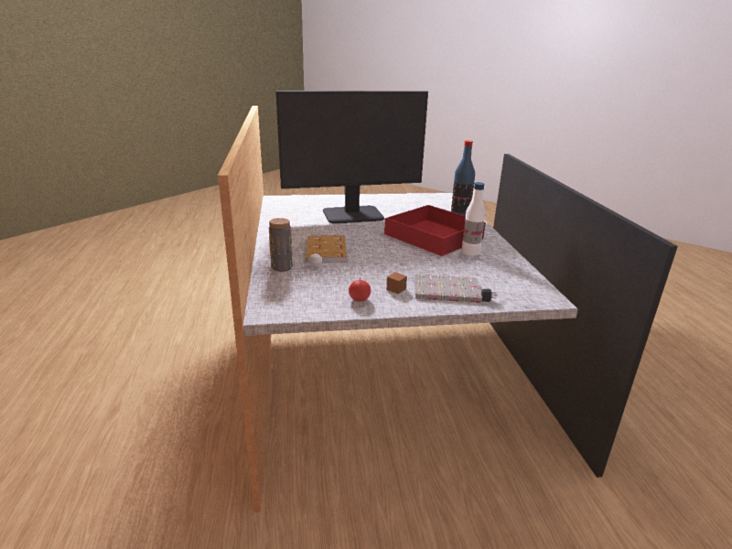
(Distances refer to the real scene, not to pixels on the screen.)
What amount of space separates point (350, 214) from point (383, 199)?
0.269m

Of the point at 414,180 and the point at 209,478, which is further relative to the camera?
the point at 414,180

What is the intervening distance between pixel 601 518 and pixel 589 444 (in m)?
0.237

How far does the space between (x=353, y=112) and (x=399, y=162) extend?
0.853 feet

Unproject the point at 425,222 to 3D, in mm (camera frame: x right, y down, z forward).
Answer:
(227, -196, 1860)

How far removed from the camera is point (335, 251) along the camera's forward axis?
1560 mm

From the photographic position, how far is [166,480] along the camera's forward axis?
5.054 feet

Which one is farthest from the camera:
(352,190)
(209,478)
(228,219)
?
(352,190)

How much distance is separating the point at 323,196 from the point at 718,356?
75.96 inches

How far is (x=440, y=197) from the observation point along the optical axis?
7.136 ft

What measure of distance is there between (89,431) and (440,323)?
51.91 inches

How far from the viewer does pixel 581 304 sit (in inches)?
64.72

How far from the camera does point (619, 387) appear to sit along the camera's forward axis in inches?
57.54

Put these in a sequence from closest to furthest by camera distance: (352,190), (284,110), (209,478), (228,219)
(228,219), (209,478), (284,110), (352,190)

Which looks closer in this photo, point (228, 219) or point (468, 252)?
point (228, 219)

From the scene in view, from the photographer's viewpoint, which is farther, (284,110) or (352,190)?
(352,190)

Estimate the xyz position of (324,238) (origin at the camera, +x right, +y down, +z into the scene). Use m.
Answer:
(-0.140, -0.122, 1.656)

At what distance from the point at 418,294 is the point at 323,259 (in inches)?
13.91

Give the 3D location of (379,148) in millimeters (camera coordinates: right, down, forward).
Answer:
(49, -469, 1833)

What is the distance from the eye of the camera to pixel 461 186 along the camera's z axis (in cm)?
181.9

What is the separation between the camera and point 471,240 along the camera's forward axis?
5.170 feet

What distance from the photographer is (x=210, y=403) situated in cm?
186.3

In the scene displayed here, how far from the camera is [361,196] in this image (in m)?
2.157
